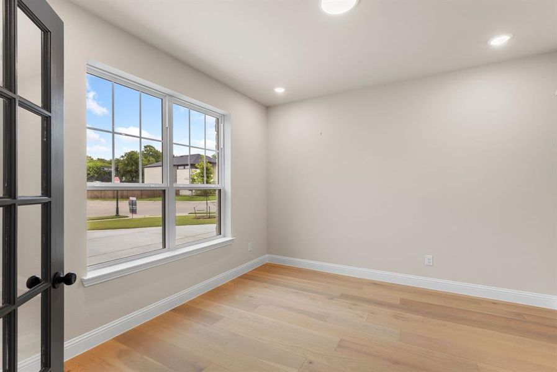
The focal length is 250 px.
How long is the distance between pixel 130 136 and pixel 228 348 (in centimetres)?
206

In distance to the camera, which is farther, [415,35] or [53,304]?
[415,35]

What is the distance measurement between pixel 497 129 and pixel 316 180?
2201mm

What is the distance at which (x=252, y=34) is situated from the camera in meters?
2.30

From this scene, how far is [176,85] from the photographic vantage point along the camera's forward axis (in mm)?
2719

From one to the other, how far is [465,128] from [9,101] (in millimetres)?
3752

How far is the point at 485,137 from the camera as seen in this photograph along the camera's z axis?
2867 mm

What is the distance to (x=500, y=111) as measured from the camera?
9.18ft

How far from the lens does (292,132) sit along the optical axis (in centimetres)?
409

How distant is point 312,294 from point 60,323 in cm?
242

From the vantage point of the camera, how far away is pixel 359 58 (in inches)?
108

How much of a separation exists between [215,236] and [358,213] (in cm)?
202

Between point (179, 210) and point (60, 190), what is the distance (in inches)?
71.4

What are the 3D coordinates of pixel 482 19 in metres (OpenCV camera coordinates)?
(1.68, -1.37, 2.08)

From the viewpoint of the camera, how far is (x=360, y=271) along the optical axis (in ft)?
11.6

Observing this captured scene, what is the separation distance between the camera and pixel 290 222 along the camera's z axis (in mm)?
4102

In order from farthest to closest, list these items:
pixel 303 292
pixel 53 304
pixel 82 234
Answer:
pixel 303 292, pixel 82 234, pixel 53 304

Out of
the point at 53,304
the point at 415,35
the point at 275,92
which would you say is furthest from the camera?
the point at 275,92

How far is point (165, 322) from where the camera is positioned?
2377mm

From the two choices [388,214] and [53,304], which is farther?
[388,214]

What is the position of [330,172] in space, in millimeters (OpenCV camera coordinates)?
(772, -209, 3791)

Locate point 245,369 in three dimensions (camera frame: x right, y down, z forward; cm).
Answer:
(-23, 129, 178)

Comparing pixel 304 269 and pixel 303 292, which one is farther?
pixel 304 269
